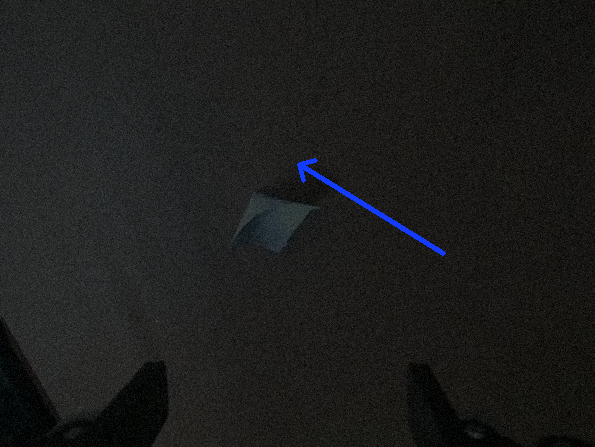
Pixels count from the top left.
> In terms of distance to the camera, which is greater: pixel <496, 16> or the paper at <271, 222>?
The paper at <271, 222>.
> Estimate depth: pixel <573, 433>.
42.3 cm.
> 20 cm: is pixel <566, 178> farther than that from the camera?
Yes.
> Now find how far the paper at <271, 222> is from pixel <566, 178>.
23.8 cm.
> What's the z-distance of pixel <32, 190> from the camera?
35.3 cm.
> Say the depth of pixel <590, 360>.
38.2 cm.
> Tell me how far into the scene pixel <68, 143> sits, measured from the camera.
33.4 cm.
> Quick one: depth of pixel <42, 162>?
34.2 cm.
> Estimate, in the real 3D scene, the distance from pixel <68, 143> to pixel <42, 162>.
3.0 cm.
